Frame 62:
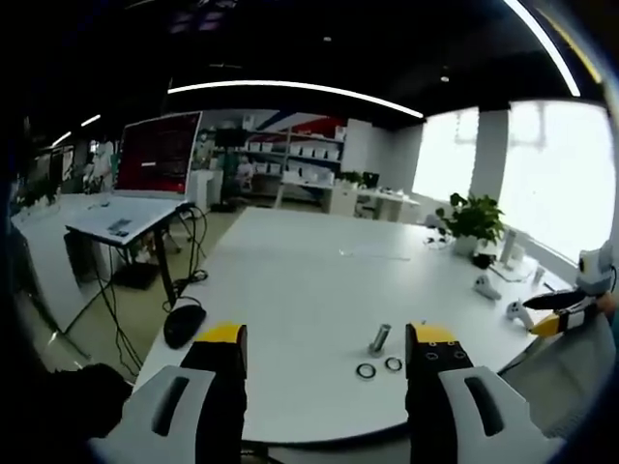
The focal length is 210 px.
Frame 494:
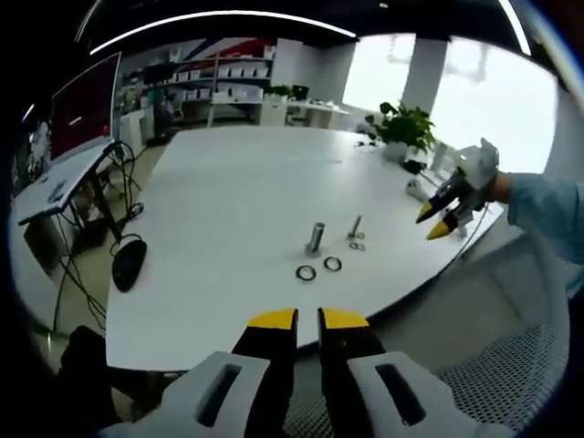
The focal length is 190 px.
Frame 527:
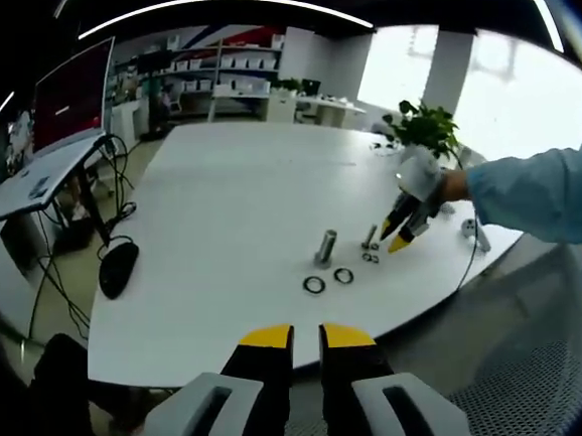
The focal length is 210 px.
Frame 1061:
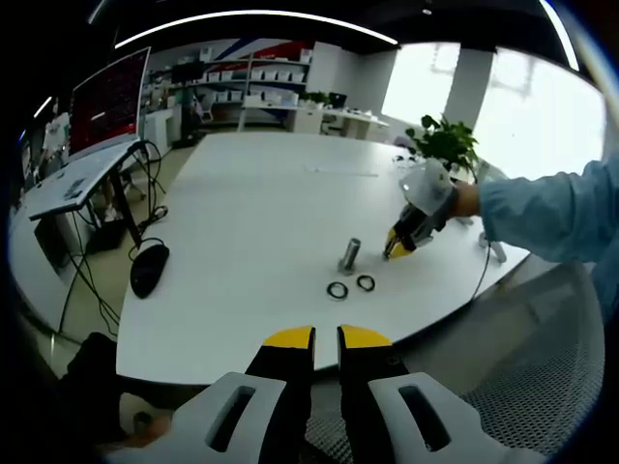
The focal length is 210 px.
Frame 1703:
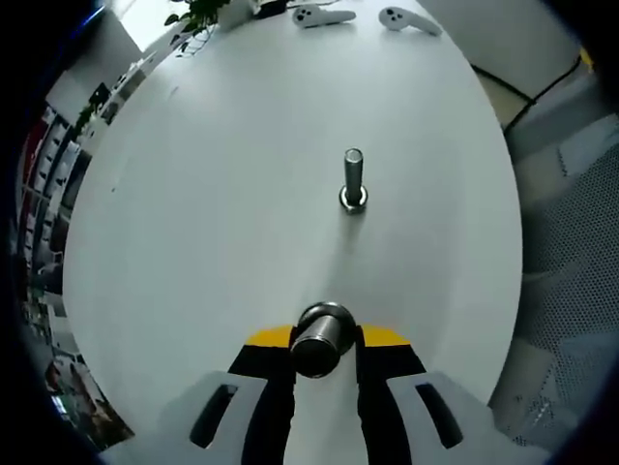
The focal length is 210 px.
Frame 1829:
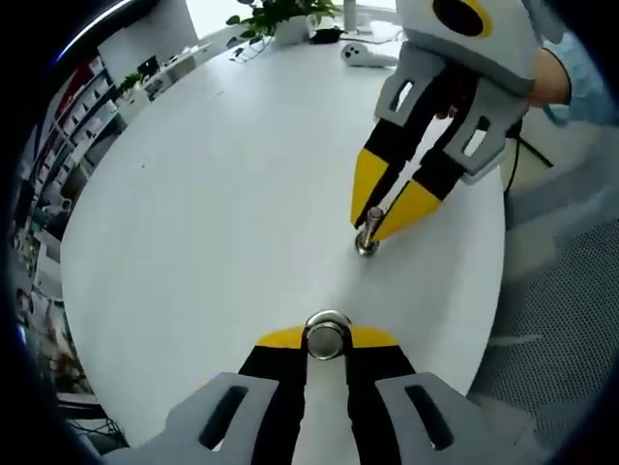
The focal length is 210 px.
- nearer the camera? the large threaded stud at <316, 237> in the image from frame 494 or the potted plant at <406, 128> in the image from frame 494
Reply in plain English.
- That's the large threaded stud.
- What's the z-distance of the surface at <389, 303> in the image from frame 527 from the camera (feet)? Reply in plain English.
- Somewhere near 1 foot.
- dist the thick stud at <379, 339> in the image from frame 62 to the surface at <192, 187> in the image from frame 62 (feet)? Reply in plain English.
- 13 feet or so.
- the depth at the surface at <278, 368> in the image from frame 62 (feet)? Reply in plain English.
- It's 1 foot away.
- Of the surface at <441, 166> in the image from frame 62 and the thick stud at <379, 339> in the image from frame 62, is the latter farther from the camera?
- No
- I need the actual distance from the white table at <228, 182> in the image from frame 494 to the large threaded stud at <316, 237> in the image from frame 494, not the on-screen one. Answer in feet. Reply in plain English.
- Estimated: 1 foot.
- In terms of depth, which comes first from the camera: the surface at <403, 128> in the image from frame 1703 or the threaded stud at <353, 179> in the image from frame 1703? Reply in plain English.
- The threaded stud at <353, 179> in the image from frame 1703 is nearer.
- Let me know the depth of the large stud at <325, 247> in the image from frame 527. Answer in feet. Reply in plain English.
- That's 1 foot.
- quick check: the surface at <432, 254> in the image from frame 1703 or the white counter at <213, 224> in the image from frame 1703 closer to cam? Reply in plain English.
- It's the surface at <432, 254> in the image from frame 1703.
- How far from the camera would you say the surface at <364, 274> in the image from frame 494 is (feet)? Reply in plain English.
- It's about 1 foot away.
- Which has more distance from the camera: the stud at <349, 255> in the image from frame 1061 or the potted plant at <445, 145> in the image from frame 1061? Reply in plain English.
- The potted plant, I'd say.
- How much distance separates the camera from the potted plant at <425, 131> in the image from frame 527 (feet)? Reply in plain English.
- 3 feet from the camera.
